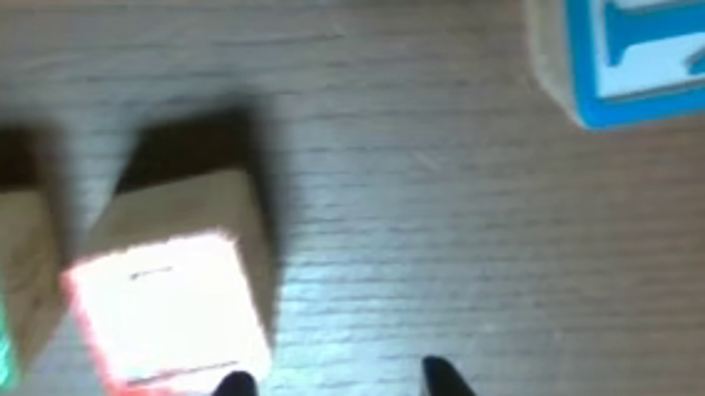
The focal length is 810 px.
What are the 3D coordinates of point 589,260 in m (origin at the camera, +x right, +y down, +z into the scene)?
(0.050, 0.013, 0.175)

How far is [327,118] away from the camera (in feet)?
0.529

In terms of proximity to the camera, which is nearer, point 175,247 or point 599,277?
point 175,247

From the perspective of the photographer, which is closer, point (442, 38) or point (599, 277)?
point (442, 38)

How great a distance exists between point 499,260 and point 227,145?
0.204 ft

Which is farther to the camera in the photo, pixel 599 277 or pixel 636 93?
pixel 599 277

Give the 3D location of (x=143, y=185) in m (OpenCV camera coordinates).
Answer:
(-0.043, -0.003, 0.166)

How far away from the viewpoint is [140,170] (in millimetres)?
165

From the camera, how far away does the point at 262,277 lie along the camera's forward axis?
15.7cm

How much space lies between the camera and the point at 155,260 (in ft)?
0.454

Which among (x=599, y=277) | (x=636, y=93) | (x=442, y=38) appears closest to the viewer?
(x=636, y=93)

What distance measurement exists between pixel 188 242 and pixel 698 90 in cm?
8.7

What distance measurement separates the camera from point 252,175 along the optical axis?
166 millimetres

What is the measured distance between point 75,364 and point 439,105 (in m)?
0.100

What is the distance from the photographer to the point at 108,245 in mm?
141

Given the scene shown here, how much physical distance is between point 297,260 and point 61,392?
0.064m

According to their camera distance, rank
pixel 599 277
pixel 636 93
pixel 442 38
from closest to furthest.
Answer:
pixel 636 93
pixel 442 38
pixel 599 277

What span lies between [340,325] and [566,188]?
0.057 metres

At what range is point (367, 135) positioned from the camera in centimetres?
16.3

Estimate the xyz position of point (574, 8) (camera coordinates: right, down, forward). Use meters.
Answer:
(0.034, -0.029, 0.123)

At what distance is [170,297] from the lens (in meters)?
0.141

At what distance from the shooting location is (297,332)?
18.0cm

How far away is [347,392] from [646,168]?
8.1 centimetres
